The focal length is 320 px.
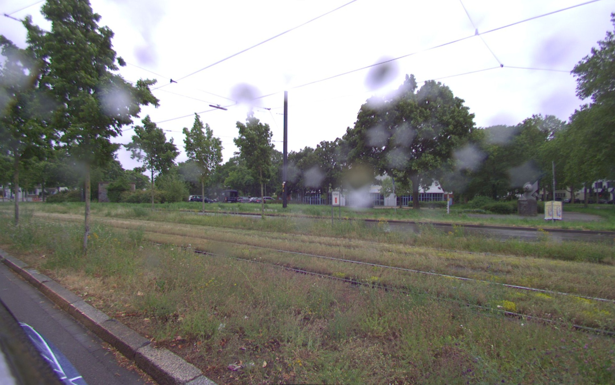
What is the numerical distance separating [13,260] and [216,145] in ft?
48.4

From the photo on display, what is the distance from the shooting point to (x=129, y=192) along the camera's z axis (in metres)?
47.5

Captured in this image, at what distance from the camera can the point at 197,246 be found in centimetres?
932

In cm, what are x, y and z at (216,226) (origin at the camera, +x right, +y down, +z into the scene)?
(-441, 171, 1624)

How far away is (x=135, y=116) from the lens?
25.1 feet

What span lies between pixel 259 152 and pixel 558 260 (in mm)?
13363

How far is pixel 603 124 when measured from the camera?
2663 centimetres

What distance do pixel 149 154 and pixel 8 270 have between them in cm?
1853

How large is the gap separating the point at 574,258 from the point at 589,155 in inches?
1161

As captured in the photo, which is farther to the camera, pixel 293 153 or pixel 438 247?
pixel 293 153

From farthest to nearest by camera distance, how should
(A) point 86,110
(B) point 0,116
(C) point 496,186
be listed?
(C) point 496,186, (B) point 0,116, (A) point 86,110

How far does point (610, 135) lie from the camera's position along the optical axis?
26.2 metres

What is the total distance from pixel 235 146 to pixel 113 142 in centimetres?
1110

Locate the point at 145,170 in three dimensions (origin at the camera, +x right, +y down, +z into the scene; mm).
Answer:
(-11977, -1575, 24336)

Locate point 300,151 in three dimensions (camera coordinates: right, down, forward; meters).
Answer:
(-0.31, -6.75, 55.67)

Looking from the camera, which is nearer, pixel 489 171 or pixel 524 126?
pixel 489 171

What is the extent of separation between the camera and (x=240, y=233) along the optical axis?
1286 centimetres

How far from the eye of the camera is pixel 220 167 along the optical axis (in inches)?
835

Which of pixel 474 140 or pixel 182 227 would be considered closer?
pixel 182 227

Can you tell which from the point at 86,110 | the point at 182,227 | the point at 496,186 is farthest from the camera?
the point at 496,186

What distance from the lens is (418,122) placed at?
85.4 feet

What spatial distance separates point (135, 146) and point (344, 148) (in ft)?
72.8

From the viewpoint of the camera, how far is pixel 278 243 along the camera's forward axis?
32.3 ft
